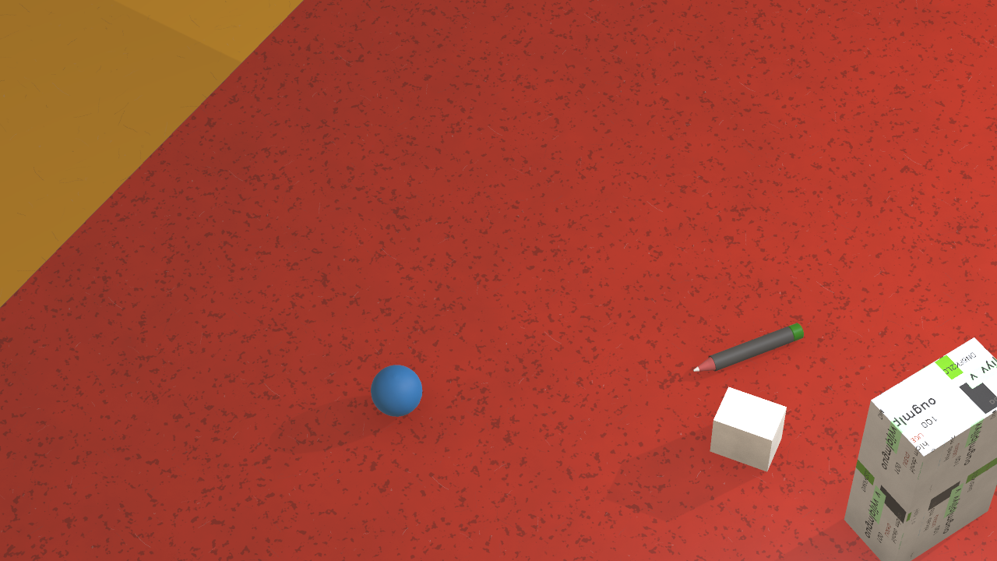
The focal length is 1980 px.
> What is the depth value of the box near (928, 456)?
A: 85 cm B: 142 cm
B
> The block near (748, 428) is less than 93 cm from camera, true?
A: Yes B: No
B
> What's the z-distance of the marker near (752, 348) from the camera?
A: 1140 cm B: 167 cm C: 601 cm D: 317 cm
B
> Checking: how far is the surface at (968, 280) from my camera right now?
A: 93 cm B: 172 cm C: 318 cm D: 51 cm
B
> How far into the scene is the surface at (942, 432), counting from the camera?
A: 269 cm B: 142 cm
B
> Can you tell me which is farther away, the surface at (699, 77) or the surface at (946, 492)?
A: the surface at (699, 77) B: the surface at (946, 492)
A
> From the camera, how far is the ball near (396, 390)?
A: 162 cm B: 325 cm
A
